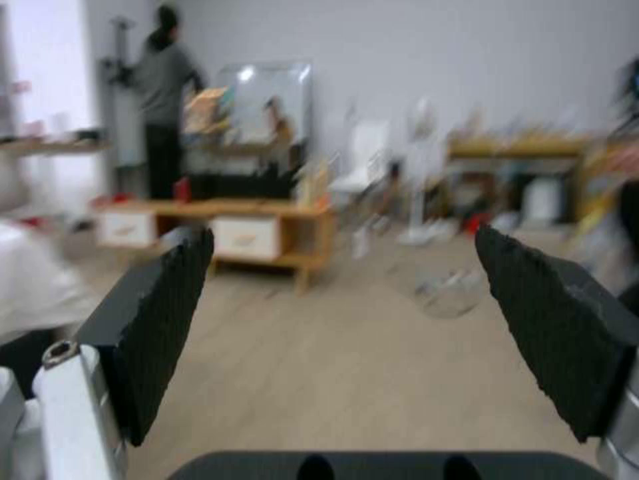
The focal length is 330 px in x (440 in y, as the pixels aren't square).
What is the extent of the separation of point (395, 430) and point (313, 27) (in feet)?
14.909

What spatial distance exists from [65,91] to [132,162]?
2.842 feet

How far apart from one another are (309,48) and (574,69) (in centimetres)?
326.7

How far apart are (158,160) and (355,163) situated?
1.964 meters

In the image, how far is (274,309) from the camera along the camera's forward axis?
1.782 metres

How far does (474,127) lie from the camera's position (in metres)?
3.552

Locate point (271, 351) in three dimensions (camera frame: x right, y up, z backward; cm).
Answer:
(-21.2, -37.7, -138.9)

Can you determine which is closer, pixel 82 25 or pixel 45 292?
pixel 45 292

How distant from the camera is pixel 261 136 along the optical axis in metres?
3.197

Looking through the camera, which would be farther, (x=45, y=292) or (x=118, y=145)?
(x=118, y=145)

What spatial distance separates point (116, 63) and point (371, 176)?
3.287m

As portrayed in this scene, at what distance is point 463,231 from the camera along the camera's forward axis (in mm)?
3352

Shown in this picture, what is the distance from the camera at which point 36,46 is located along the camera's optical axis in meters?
3.780

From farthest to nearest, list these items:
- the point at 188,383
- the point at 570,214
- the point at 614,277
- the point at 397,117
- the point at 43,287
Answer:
the point at 397,117, the point at 570,214, the point at 614,277, the point at 188,383, the point at 43,287

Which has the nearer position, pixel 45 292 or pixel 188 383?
pixel 45 292

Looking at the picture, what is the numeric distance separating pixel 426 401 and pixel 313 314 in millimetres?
751

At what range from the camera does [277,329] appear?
157.5 centimetres

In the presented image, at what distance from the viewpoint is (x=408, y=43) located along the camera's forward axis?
430.9cm

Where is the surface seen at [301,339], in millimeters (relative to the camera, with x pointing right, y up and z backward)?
(-93, -360, -1480)

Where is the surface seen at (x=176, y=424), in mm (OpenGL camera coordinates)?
(-456, -450, -1013)

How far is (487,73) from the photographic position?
158.79 inches

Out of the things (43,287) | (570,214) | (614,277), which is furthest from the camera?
(570,214)

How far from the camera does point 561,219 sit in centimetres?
326.4
